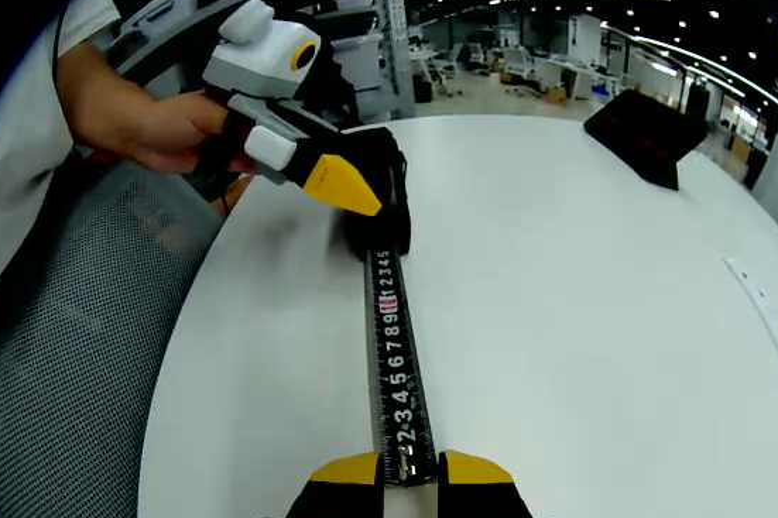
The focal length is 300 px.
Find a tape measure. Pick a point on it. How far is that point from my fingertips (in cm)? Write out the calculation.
Where the fingertips would meet: at (421, 440), depth ≈ 12.5 cm
Tape measure: at (397, 388), depth ≈ 13.5 cm
Ahead = object depth - fingertip depth = 13.5 - 12.5 = 1.0 cm
Right of the fingertips ≈ -1.1 cm
Down from the fingertips ≈ -2.3 cm
Straight-line distance = sqrt(ahead^2 + right^2 + down^2) = sqrt(1.0^2 + (-1.1)^2 + (-2.3)^2) = 2.7 cm
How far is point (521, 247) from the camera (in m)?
0.22
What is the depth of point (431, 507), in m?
0.12
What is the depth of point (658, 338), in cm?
15.6
